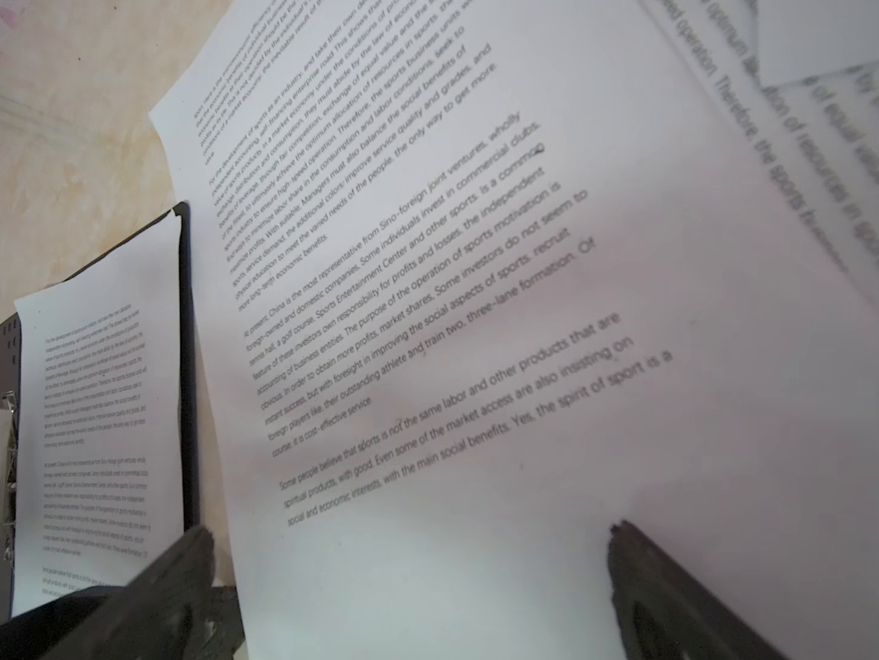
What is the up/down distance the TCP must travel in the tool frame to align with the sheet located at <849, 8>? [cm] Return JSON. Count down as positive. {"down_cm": -10.3}
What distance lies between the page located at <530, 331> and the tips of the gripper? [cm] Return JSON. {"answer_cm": 6.2}
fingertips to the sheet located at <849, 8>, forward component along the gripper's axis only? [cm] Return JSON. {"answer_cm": 4.1}
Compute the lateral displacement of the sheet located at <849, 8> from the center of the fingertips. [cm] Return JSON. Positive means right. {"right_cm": 9.4}
